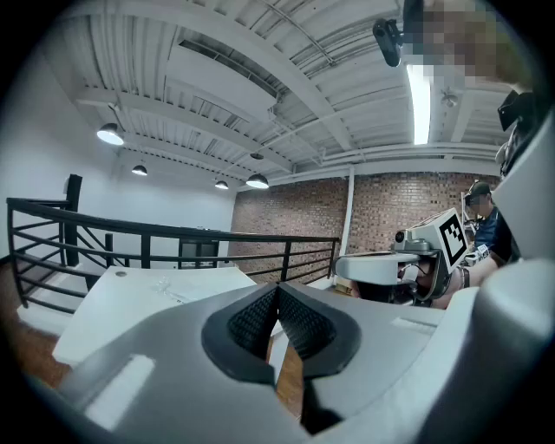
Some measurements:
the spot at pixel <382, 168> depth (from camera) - 7 ft
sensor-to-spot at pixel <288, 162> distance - 13 ft
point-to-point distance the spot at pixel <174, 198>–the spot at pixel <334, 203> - 20 ft
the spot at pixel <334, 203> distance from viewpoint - 10 ft
